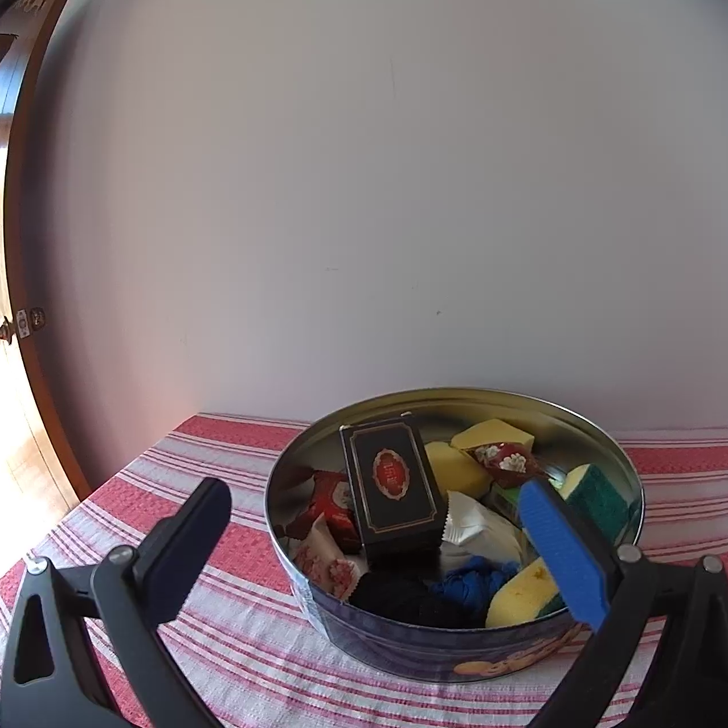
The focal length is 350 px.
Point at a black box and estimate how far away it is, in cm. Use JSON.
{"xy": [401, 511], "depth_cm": 20.3}
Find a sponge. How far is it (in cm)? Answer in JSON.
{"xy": [531, 596], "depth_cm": 12.9}
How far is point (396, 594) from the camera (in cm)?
15.4
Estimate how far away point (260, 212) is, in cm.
43.7
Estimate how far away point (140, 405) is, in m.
0.63
